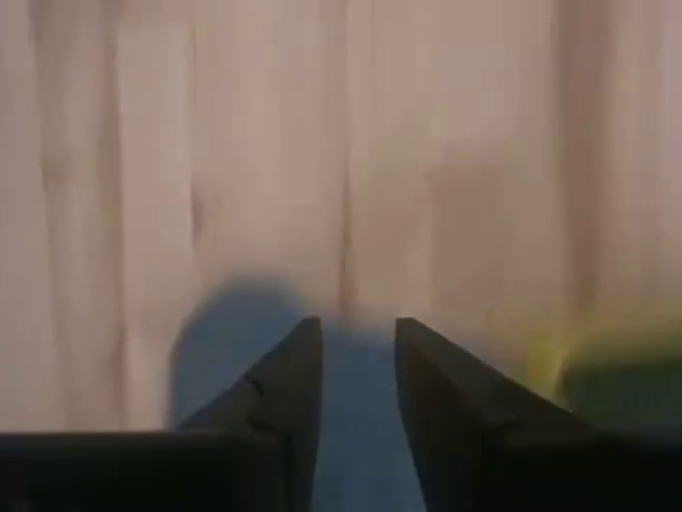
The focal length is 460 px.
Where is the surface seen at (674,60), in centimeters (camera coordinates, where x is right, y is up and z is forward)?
(17.9, 10.5, 25.5)

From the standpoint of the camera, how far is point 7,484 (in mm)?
34

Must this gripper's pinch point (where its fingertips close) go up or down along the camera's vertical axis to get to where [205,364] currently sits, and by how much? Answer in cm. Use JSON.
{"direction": "down", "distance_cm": 4.7}

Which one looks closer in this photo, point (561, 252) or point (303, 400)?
point (303, 400)

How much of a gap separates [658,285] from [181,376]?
28.4 cm

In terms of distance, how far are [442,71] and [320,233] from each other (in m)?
0.113

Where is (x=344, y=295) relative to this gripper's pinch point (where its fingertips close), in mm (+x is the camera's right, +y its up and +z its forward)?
(-4, -4, 162)

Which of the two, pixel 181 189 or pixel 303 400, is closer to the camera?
pixel 303 400

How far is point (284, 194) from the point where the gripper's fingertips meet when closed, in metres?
0.171

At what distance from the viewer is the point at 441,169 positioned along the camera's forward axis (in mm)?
264

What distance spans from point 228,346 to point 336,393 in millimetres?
71

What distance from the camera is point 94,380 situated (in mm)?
281

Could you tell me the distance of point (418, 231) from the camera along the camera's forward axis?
26.7 cm

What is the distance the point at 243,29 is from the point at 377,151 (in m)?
0.103

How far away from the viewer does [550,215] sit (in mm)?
264

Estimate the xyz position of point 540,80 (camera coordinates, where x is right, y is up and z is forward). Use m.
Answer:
(0.110, 0.097, 0.258)

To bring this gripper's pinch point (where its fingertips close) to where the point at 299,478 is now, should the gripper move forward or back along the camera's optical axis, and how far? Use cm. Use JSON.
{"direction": "back", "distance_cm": 4.3}

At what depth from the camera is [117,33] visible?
263mm

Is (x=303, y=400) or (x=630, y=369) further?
(x=630, y=369)

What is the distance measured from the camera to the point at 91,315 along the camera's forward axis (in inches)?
10.93

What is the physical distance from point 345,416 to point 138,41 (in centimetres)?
25.3

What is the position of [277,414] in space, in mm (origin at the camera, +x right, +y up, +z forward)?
(-9, -21, 61)

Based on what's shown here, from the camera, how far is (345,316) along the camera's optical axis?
0.272m

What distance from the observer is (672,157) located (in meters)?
0.259

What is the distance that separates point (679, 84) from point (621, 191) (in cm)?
6.3
